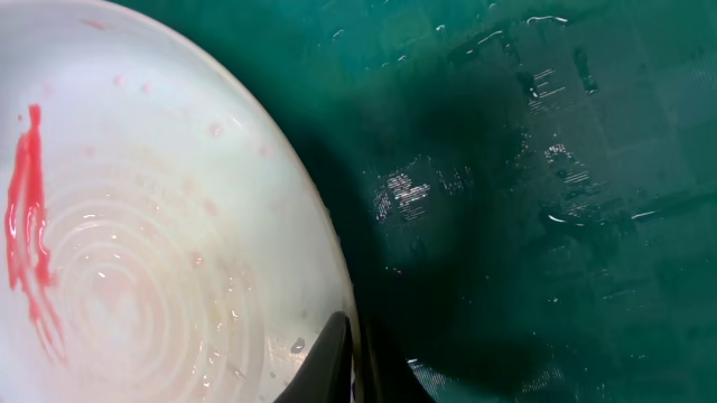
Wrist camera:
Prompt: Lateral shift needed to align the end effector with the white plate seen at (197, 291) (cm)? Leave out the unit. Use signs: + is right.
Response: -5.2

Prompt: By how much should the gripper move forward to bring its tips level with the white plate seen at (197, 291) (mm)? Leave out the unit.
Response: 23

